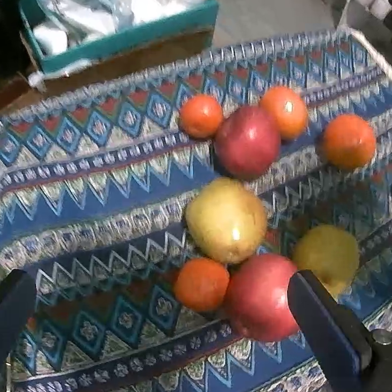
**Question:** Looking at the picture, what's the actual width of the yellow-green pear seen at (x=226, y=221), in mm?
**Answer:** Best guess: 69 mm.

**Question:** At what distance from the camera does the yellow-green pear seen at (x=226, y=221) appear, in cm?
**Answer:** Maybe 23.3 cm.

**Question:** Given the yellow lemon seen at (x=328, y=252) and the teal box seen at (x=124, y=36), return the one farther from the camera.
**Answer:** The more distant is the teal box.

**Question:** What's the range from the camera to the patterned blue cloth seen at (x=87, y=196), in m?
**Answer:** Roughly 0.297 m.

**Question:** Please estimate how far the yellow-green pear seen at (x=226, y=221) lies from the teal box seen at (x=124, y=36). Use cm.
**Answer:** The distance is about 37.1 cm.

